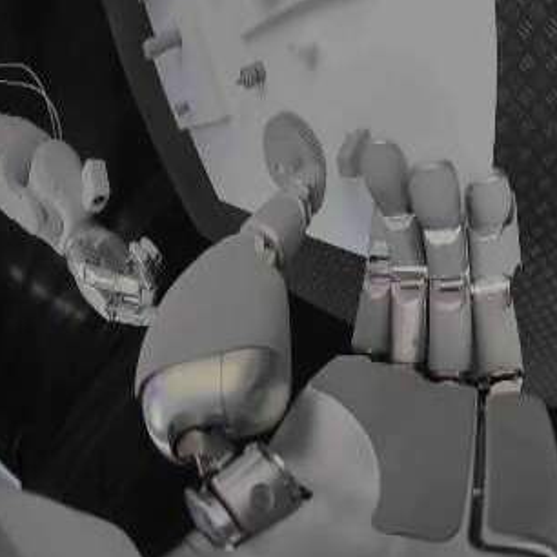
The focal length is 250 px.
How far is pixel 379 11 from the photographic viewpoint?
79 millimetres

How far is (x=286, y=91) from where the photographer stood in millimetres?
154

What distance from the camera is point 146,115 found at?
524 millimetres

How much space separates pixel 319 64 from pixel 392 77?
1.88 inches

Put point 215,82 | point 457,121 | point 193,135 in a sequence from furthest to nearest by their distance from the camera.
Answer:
point 193,135 → point 215,82 → point 457,121

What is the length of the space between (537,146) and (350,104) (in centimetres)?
10.5

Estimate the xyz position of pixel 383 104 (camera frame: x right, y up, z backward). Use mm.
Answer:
(53, 74, -108)

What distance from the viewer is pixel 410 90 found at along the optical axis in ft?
0.30

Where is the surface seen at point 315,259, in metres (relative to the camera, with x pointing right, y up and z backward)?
(0.043, 0.018, -0.283)

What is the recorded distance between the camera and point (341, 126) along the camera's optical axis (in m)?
0.14

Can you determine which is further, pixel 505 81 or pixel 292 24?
pixel 292 24

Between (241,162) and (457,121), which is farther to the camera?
(241,162)

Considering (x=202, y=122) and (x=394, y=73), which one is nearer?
(x=394, y=73)

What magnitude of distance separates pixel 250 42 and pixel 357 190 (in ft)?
0.40

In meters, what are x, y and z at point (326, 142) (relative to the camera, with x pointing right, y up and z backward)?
(0.031, 0.074, -0.155)

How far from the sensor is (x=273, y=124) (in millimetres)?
172

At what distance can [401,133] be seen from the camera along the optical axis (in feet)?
0.36

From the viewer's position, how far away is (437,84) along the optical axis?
8.1 centimetres

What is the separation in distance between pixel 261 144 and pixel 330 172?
8.3 cm

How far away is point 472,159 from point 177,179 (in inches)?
26.00

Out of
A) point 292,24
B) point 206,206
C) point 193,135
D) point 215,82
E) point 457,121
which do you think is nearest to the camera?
point 457,121

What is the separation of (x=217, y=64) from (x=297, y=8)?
0.11 m

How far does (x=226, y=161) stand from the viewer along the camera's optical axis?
300 mm
